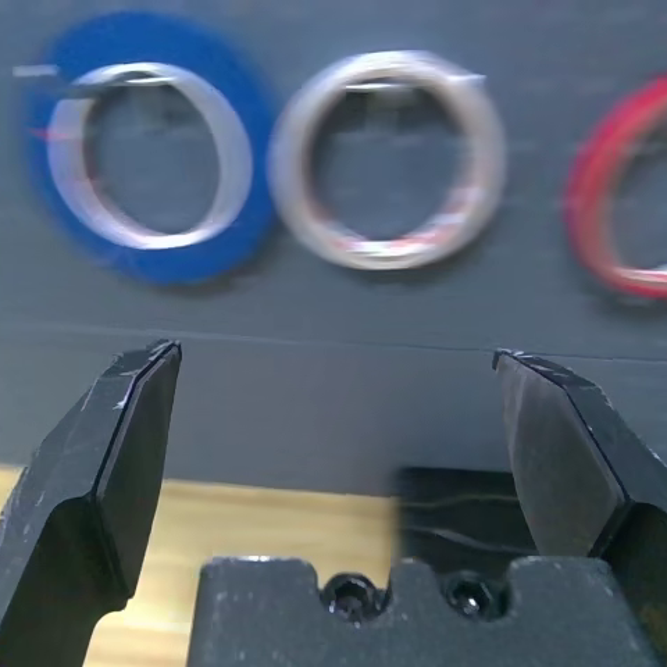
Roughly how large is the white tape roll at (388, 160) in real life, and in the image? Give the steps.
Actual size ≈ 10.3 cm
Endpoints: (270, 160), (505, 160)
Size in pixels = 505 - 270 = 235 px
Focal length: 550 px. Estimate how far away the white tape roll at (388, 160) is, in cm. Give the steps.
Depth = focal length * actual size / size in pixels = 550 * 10.3 / 235 = 24.1 cm
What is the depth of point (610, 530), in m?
0.083
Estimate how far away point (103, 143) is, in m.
0.246
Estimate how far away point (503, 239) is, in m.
0.260
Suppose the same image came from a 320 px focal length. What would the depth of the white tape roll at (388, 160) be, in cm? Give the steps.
Depth = focal length * actual size / size in pixels = 320 * 10.3 / 235 = 14.0 cm
